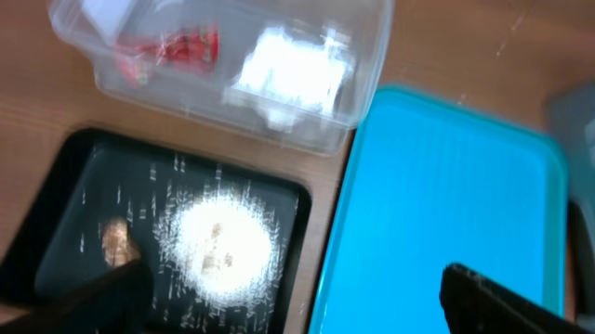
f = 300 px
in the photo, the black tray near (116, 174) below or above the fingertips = above
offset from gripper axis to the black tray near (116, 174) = left 21.0 centimetres, then down 8.8 centimetres
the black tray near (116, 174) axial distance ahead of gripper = 23.6 centimetres
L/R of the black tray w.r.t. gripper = left
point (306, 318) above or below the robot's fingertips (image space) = below
